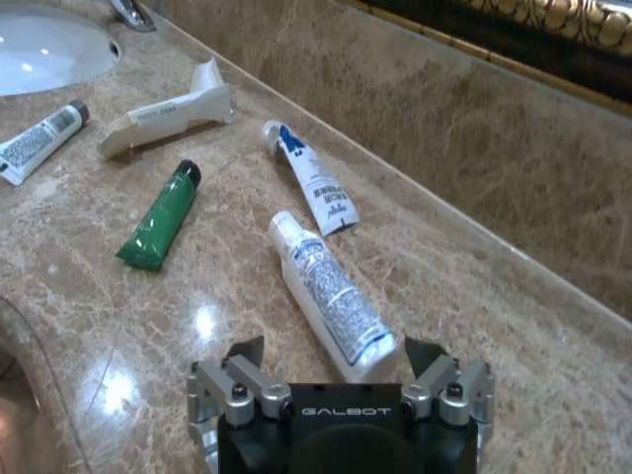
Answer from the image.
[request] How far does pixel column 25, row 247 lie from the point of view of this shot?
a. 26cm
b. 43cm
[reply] a
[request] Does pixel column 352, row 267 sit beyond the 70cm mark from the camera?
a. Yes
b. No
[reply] b
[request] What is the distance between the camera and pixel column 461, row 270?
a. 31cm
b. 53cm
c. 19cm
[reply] a
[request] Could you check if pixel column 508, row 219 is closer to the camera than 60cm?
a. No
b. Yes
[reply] b
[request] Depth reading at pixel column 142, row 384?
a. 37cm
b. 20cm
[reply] b
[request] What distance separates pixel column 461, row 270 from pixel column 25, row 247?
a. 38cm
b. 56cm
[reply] a
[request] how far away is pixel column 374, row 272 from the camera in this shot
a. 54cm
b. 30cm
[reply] b
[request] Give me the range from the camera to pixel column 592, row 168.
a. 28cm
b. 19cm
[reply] a
